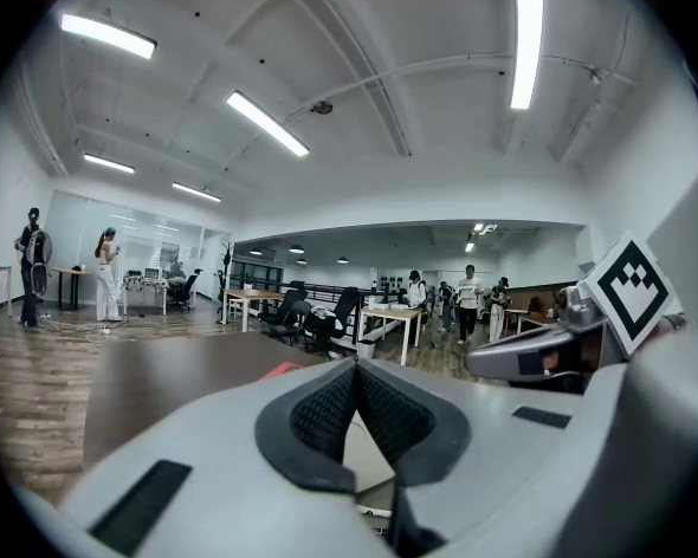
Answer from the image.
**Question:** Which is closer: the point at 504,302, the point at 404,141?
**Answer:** point at 404,141

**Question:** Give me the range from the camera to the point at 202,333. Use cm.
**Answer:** 242

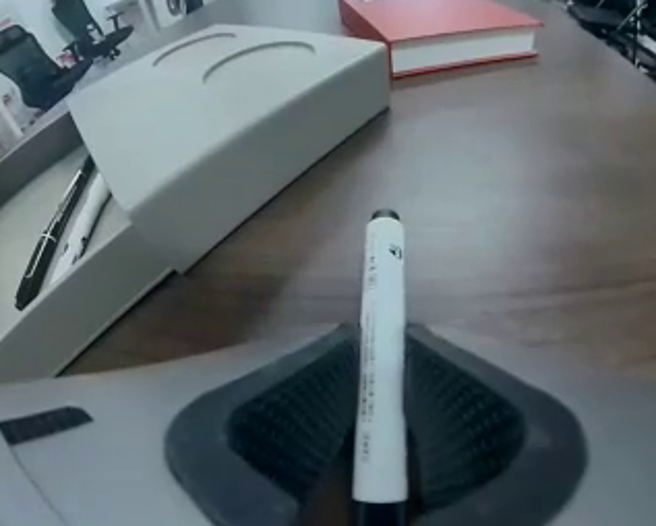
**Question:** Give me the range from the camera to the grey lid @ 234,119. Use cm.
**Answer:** 14

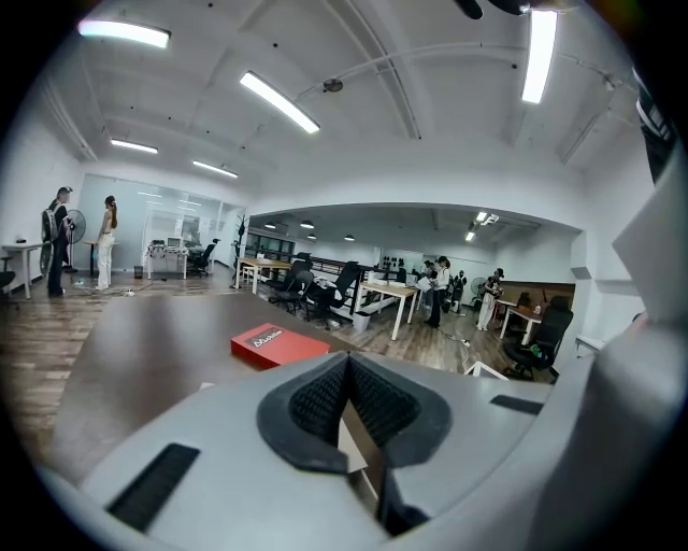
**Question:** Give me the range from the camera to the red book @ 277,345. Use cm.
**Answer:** 42

